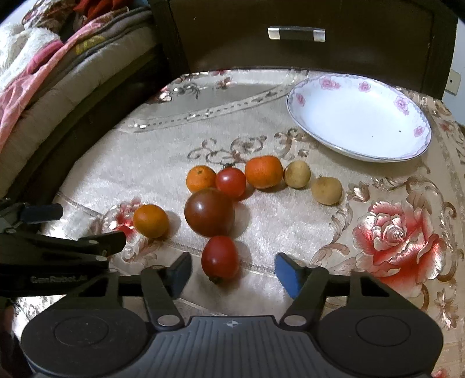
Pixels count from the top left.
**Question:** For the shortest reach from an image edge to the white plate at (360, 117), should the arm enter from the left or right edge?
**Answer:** right

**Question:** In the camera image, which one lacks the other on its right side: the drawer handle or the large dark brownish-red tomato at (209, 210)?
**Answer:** the drawer handle

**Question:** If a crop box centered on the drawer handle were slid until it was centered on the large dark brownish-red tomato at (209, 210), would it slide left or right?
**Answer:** left

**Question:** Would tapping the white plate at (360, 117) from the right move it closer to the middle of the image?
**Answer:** yes

